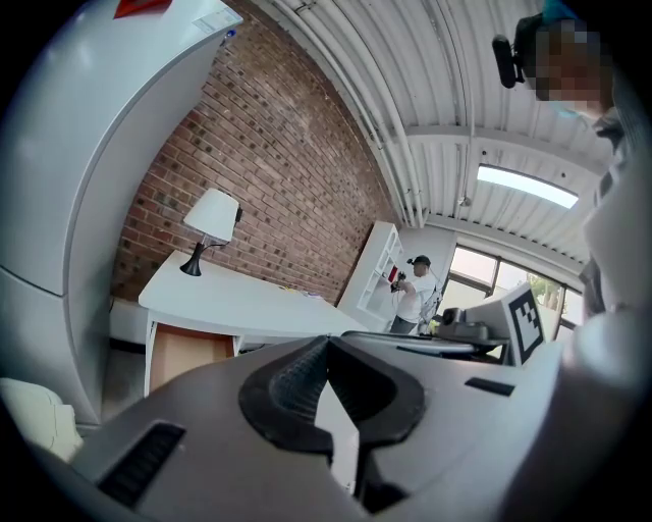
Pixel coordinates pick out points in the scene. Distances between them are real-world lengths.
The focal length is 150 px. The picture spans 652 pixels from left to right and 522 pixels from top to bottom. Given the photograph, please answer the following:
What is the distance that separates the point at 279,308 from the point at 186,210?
754 millimetres

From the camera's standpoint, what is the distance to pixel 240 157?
2.562 feet

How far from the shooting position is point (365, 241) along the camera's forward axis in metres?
2.141

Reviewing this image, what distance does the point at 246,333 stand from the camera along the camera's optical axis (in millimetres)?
503

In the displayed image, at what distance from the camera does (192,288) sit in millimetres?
454

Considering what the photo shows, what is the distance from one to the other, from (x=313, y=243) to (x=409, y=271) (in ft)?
7.474

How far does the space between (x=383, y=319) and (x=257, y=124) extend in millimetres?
2148

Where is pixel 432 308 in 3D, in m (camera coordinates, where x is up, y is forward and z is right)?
(-0.682, 1.828, 1.454)

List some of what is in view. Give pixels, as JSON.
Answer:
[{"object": "drawer", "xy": [182, 353]}, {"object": "person", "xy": [414, 292]}]

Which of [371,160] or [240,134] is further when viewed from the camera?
[371,160]

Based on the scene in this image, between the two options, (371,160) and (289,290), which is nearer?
(289,290)

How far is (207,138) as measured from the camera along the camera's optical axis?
1.971 feet

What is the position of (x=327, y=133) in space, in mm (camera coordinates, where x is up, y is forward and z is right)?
(1128, 1157, 8)

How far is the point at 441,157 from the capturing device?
1.560 meters

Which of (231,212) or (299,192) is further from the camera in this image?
(299,192)

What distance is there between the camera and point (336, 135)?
1.235 meters

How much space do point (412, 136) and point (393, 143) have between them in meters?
0.251

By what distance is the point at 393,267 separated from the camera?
253.0cm
